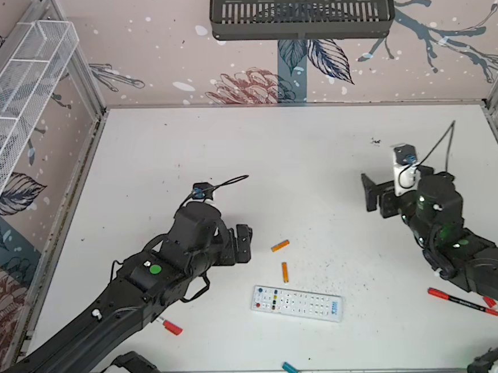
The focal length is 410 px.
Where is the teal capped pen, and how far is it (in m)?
(284, 365), 0.787 m
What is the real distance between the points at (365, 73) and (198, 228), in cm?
79.0
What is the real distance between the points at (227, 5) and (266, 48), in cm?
20.5
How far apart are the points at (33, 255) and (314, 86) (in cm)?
86.2
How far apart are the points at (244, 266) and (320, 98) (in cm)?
58.2
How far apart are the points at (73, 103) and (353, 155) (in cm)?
80.6
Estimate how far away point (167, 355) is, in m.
0.818
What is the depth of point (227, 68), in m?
1.203
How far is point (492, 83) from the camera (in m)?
1.231
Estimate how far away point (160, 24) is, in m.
1.096
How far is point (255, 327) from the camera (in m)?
0.845
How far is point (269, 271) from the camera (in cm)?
91.3
